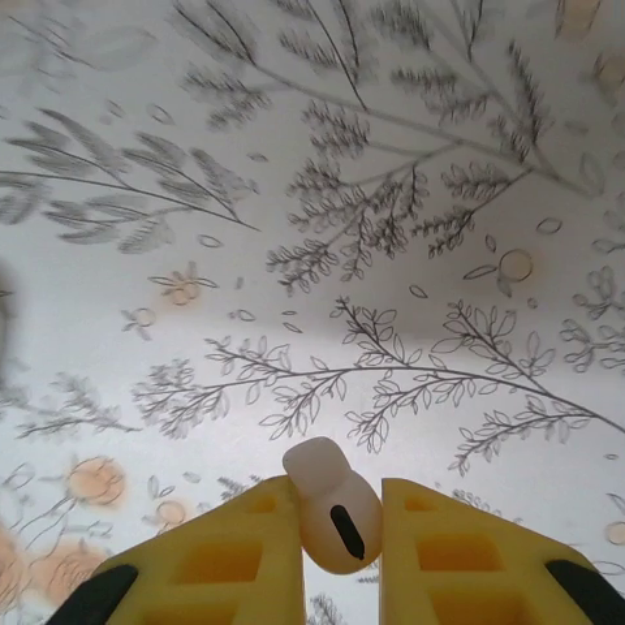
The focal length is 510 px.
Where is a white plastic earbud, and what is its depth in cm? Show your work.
Position in the image: (339, 504)
Edges: (321, 438), (353, 572)
Size in pixels = sqrt((353 - 321)**2 + (572 - 438)**2) = 138 px
Real size ~ 2.3 cm
Distance = focal length * real size / size in pixels = 510 * 2.3 / 138 = 8.5 cm
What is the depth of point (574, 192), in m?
0.137
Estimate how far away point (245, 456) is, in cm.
15.7
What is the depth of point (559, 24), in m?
0.130
